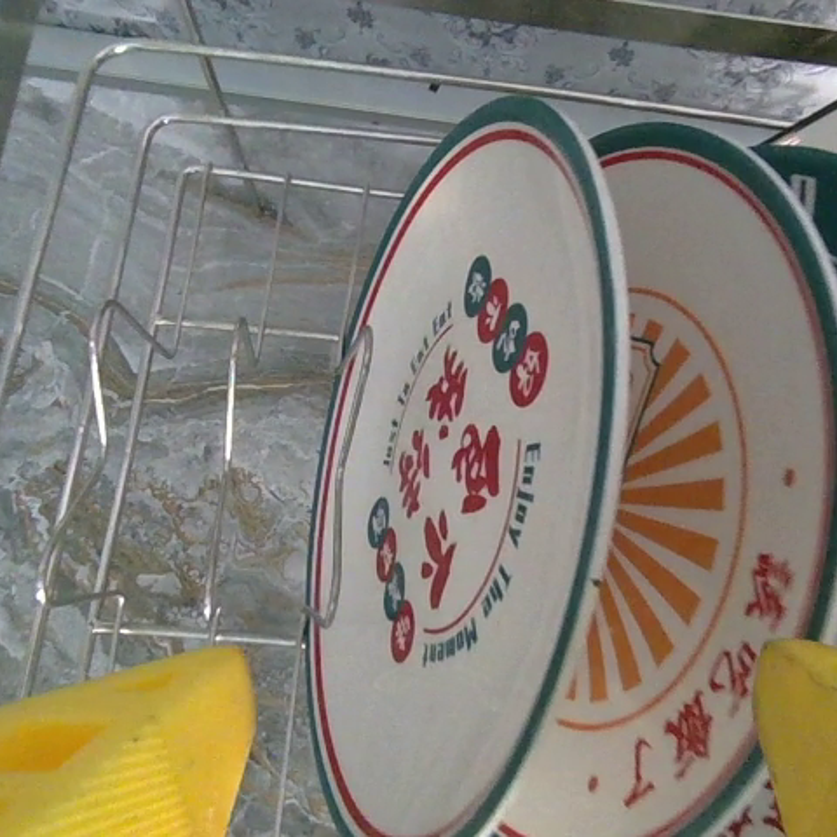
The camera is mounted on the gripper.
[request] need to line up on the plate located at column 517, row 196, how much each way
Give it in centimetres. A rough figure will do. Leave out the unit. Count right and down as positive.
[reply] +0, -5
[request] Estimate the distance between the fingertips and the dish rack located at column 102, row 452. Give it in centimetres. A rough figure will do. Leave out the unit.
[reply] 23
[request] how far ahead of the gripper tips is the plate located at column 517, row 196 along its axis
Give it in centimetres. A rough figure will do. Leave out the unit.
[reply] 8
